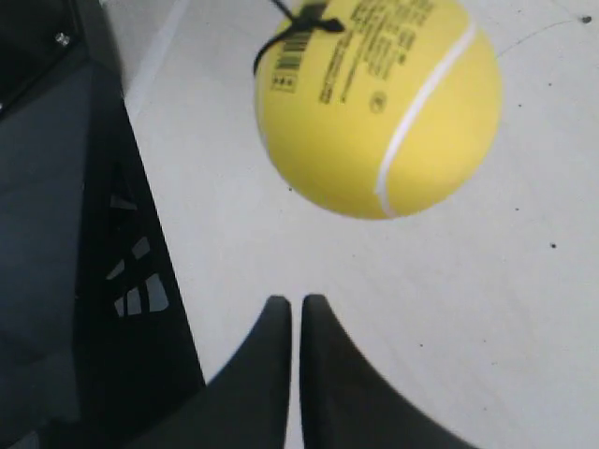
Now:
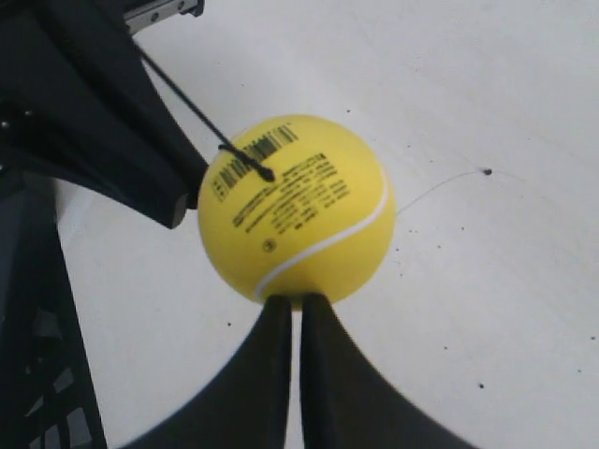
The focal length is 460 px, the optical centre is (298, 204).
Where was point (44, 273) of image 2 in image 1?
[116, 147]
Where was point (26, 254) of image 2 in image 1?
[98, 128]
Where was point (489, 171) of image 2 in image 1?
[589, 19]
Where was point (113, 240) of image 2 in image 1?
[177, 113]
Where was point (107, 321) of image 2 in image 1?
[175, 188]
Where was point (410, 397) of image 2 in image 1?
[473, 256]
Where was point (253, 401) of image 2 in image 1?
on the gripper
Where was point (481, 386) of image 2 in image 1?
[553, 246]
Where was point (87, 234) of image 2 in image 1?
[152, 107]
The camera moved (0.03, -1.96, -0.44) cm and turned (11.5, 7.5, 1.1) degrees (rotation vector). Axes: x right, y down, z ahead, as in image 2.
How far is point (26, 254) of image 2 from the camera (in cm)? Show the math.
In image 1: (98, 128)
Lens distortion: small
Corrected for the turn = (98, 128) rotated by (-11.5, -7.5, -1.1) degrees = (24, 224)
Parallax in y = 224 - 254 = -30 px
Pixels from centre = 224 - 204 = 20 px
Depth = (focal length * move down - pixels from centre * move ahead) / parallax = (460 * (-1.96) - 20 * (-0.44)) / (-30) = (-901.6 - (-8.8)) / (-30) = -892.8 / (-30) = 29.8 cm
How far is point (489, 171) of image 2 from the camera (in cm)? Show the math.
In image 1: (589, 19)
Lens distortion: small
Corrected for the turn = (589, 19) rotated by (-11.5, -7.5, -1.1) degrees = (495, 124)
Parallax in y = 124 - 171 = -47 px
Pixels from centre = 124 - 204 = -80 px
Depth = (focal length * move down - pixels from centre * move ahead) / parallax = (460 * (-1.96) - (-80) * (-0.44)) / (-47) = (-901.6 - 35.2) / (-47) = -936.8 / (-47) = 19.9 cm
